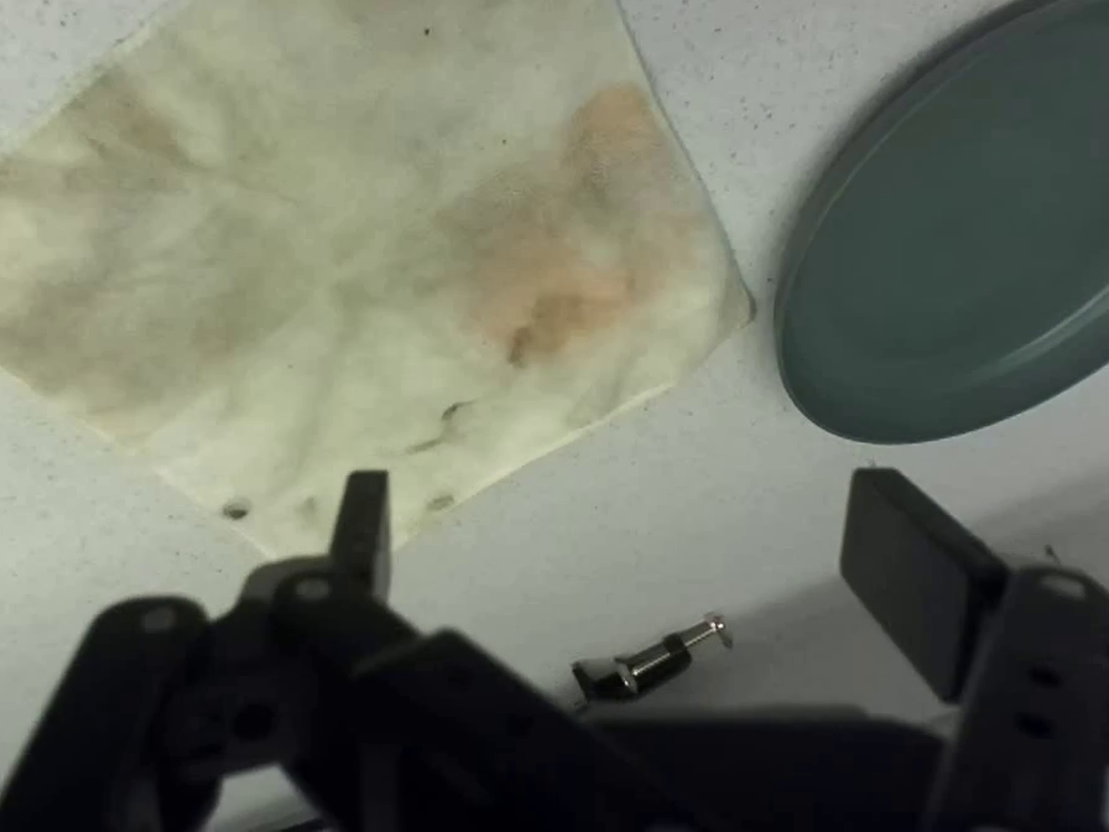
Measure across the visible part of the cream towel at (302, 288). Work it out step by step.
Physical span ≈ 28.8 cm
Endpoints: (109, 438), (630, 35)
Apparent span = √((630 − 109)² + (438 − 35)²) = 659 px
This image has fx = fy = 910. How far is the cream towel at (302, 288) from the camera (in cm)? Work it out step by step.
Depth = focal length × physical span ÷ apparent span = 910 × 28.8 ÷ 659 = 39.8 cm
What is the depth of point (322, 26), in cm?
32.2
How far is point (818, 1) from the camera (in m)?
0.358
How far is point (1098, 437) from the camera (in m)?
0.620
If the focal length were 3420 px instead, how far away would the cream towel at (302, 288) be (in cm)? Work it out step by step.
Depth = focal length × physical span ÷ apparent span = 3420 × 28.8 ÷ 659 = 149.5 cm
